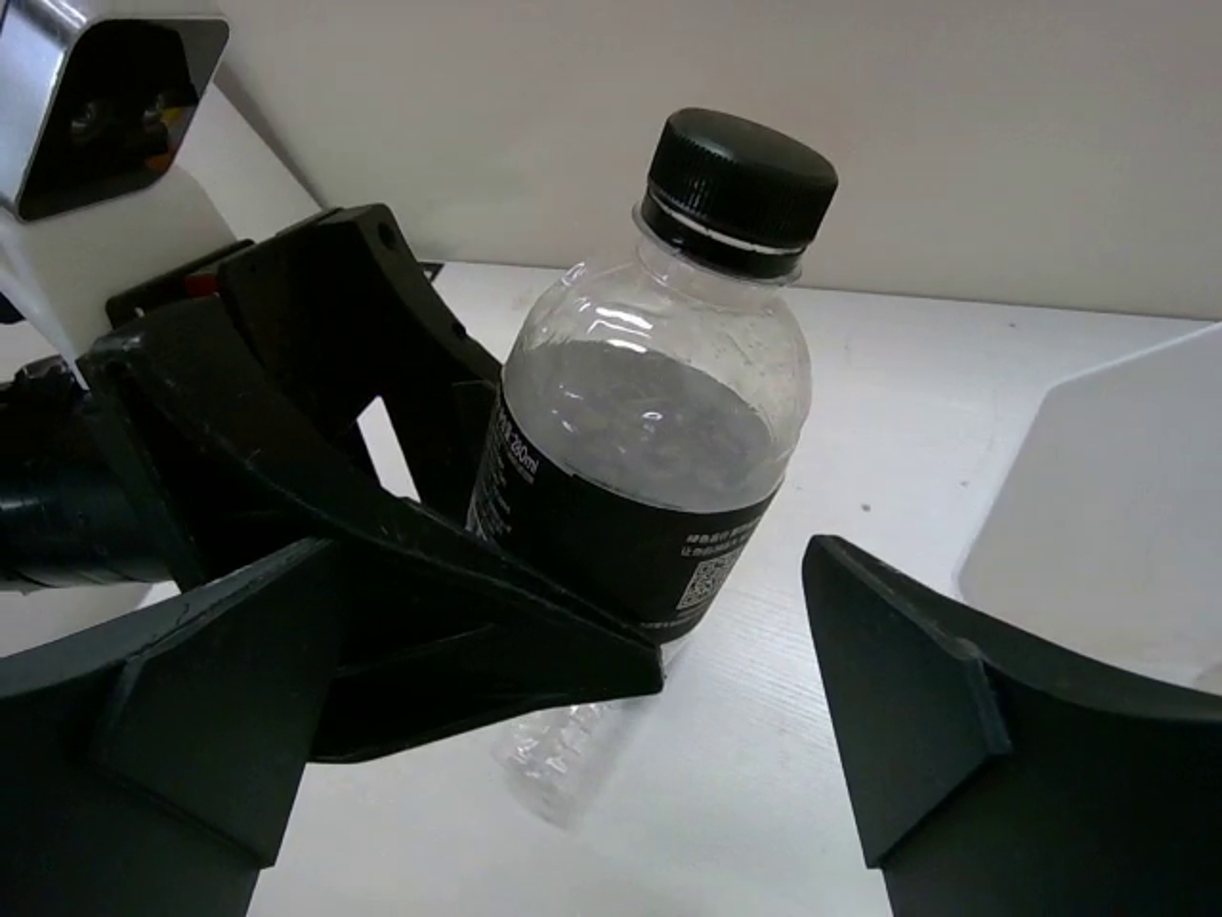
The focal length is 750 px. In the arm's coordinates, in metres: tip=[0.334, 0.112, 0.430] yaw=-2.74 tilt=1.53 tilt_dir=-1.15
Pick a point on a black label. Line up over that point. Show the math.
Black label: pixel (655, 564)
Going straight down, the gripper lands at: (579, 553)
Offset right in the image ≈ 0.014 m
Offset up in the image ≈ -0.003 m
Image right, in the arm's axes = (cos(yaw), sin(yaw)) = (cos(-2.74), sin(-2.74)) = (-0.920, -0.391)
Image up, in the arm's axes = (-sin(yaw), cos(yaw)) = (0.391, -0.920)
Move = offset right × image right + offset up × image up = 0.014 × (-0.920, -0.391) + (-0.003) × (0.391, -0.920) = (-0.014, -0.003) m
Target = tip + move = (0.334, 0.112) + (-0.014, -0.003) = (0.320, 0.109) m
Length of the move = √((-0.014)² + (-0.003)²) = 0.014 m
Lined up before moving (within 0.02 m)? 0.014 < 0.02, so yes
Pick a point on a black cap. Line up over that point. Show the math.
Black cap: pixel (739, 195)
Going straight down, the gripper lands at: (579, 553)
Offset right in the image ≈ 0.047 m
Offset up in the image ≈ 0.030 m
Image right, in the arm's axes = (cos(yaw), sin(yaw)) = (cos(-2.74), sin(-2.74)) = (-0.920, -0.391)
Image up, in the arm's axes = (-sin(yaw), cos(yaw)) = (0.391, -0.920)
Move = offset right × image right + offset up × image up = 0.047 × (-0.920, -0.391) + 0.030 × (0.391, -0.920) = (-0.032, -0.046) m
Target = tip + move = (0.334, 0.112) + (-0.032, -0.046) = (0.302, 0.066) m
Length of the move = √((-0.032)² + (-0.046)²) = 0.056 m
Lined up before moving (within 0.02 m)? 0.056 ≥ 0.02, so no
